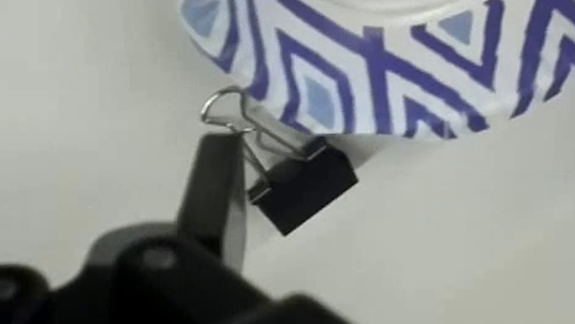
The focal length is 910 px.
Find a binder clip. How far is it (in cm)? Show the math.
Position in the image: (307, 179)
Opposite edges: (211, 95), (325, 206)
Size in the image = sqrt((325 - 211)^2 + (206 - 95)^2) = 159 px
Real size: about 5.4 cm
Depth = focal length * real size / size in the image = 910 * 5.4 / 159 = 30.9 cm
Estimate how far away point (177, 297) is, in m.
0.107
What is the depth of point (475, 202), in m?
0.346
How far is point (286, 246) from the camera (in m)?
0.329
